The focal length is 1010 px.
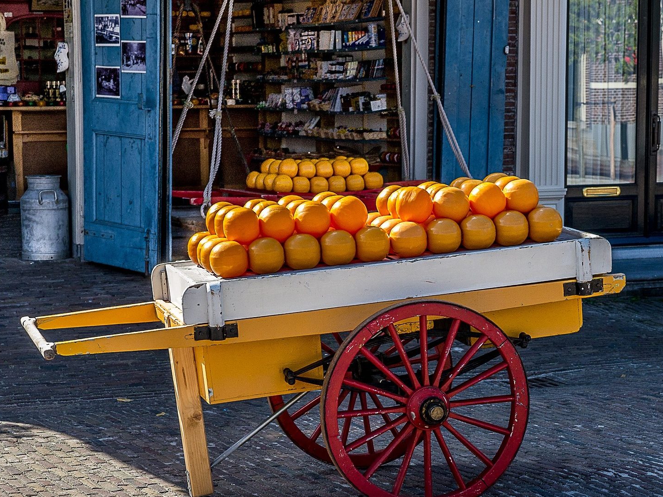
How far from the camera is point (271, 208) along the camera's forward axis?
157 inches

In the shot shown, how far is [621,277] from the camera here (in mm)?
4161

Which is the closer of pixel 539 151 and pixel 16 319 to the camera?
pixel 16 319

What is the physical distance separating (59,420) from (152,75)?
4.25 m

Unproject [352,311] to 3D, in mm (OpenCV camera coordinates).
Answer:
(79, 238, 3818)

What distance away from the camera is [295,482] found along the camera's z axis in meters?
4.34

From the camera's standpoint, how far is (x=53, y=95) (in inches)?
528

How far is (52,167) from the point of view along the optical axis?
13.0 m

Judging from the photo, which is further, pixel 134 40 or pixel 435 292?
pixel 134 40

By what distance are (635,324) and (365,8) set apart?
14.7 feet

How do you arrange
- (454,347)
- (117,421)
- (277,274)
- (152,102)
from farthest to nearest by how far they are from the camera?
(152,102) → (454,347) → (117,421) → (277,274)

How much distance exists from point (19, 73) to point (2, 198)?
7.63 feet

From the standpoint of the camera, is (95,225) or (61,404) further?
(95,225)

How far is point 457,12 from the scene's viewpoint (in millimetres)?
8911

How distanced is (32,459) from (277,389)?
1485 mm

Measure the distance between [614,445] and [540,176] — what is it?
493 centimetres

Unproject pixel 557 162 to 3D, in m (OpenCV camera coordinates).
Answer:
(2.12, -0.81, 9.51)

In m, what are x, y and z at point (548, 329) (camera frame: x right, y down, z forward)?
(0.90, 0.33, 4.19)

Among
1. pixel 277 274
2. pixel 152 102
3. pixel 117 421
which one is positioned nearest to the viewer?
pixel 277 274

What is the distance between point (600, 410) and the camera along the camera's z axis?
547 cm

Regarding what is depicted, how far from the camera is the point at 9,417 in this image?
5276 mm

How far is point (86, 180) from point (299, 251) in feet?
20.0

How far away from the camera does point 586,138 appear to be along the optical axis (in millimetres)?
10023
